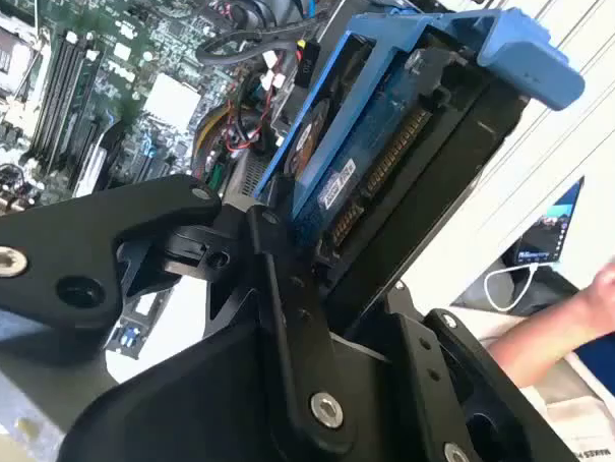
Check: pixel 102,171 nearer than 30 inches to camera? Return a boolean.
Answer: true
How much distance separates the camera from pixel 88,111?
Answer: Close to 16.2 inches.
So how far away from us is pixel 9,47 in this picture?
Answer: It's 14.8 inches away.
